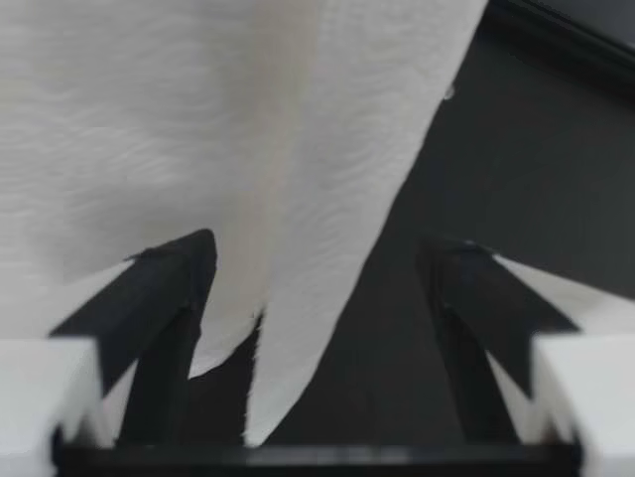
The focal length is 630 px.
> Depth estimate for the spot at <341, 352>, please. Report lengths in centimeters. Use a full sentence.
The distance from the camera to the spot at <341, 352> is 30.4 cm.
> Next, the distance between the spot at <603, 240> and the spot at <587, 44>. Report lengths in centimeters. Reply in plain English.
Straight-line distance, the spot at <603, 240> to the spot at <587, 44>: 19.2 cm.
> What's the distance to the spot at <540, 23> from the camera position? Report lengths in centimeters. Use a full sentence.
The distance between the lens and the spot at <540, 23> is 50.6 cm.
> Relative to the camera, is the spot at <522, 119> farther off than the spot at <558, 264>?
Yes.
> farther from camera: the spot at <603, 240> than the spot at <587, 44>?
No.
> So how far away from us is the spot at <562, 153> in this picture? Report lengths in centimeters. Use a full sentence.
The spot at <562, 153> appears at a camera distance of 44.2 cm.
